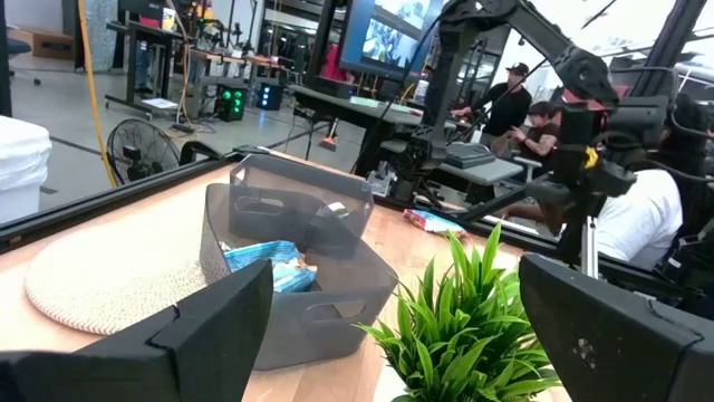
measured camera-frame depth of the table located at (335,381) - 302 millimetres
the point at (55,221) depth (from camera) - 385 millimetres
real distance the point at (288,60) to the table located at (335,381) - 4926 millimetres
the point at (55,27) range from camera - 5101 millimetres
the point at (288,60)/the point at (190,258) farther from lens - The point at (288,60)
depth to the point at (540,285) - 94 millimetres
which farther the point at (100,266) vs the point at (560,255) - The point at (560,255)
